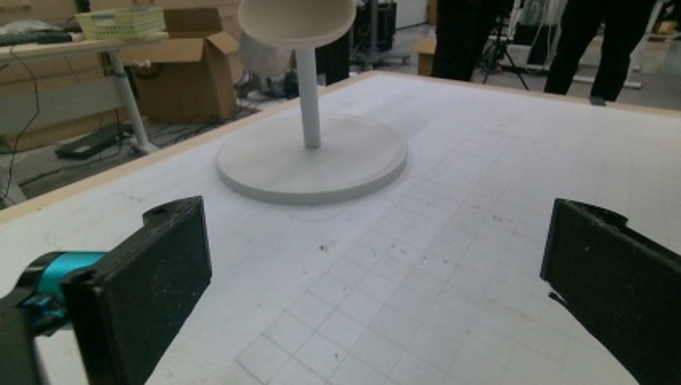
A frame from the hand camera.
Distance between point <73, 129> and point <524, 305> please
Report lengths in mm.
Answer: 2551 mm
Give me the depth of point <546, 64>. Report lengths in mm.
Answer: 3203 mm
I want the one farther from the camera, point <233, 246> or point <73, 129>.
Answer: Point <73, 129>
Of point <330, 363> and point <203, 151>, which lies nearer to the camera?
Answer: Point <330, 363>
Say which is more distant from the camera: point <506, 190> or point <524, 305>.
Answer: Point <506, 190>
